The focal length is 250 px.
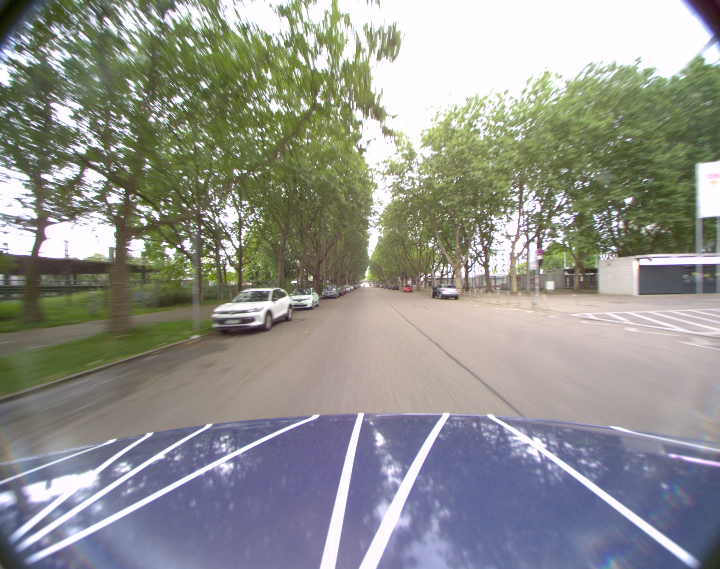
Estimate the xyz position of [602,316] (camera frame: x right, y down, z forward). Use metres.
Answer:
(12.01, 1.45, 12.57)

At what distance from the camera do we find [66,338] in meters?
8.86

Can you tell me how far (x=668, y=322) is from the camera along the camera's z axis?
10.5 metres

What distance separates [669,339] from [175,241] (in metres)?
31.2

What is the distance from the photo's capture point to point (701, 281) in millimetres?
22858

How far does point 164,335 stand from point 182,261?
31.4 meters

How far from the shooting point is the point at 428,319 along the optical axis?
11.9 metres

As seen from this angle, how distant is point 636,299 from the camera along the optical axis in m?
20.3

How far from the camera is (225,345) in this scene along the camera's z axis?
7.86 metres

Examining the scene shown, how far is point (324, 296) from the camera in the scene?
3136 cm

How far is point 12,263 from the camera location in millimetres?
14247

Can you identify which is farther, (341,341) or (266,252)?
(266,252)

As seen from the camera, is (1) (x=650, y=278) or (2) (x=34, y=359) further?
(1) (x=650, y=278)

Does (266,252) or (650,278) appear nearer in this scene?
(650,278)

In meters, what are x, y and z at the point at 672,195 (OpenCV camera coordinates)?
(27.97, -8.25, 22.73)

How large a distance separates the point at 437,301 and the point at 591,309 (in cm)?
1098

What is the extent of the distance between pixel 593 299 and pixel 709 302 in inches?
229

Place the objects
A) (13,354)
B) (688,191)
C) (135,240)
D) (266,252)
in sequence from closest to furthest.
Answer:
(13,354) → (135,240) → (688,191) → (266,252)

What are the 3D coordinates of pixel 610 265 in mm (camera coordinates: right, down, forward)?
(24230, -2131, 24547)

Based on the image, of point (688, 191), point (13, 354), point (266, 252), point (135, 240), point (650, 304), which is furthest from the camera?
point (266, 252)

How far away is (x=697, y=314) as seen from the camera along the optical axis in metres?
12.2

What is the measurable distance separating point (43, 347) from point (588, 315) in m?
21.9

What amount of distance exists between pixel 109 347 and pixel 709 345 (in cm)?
1688
